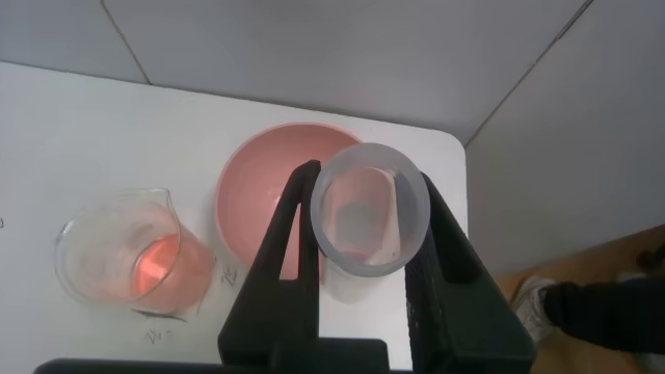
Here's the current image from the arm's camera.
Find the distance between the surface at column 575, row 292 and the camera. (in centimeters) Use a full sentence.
The surface at column 575, row 292 sits 81.6 centimeters from the camera.
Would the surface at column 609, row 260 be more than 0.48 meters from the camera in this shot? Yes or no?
yes
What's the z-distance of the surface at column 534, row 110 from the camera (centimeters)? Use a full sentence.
The camera sees the surface at column 534, row 110 at a depth of 36.5 centimeters.
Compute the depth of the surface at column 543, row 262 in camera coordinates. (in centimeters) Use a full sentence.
The range from the camera to the surface at column 543, row 262 is 83.3 centimeters.
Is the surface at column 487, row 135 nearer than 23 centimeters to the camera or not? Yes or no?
no
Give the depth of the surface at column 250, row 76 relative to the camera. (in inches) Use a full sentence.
The surface at column 250, row 76 sits 14.5 inches from the camera.
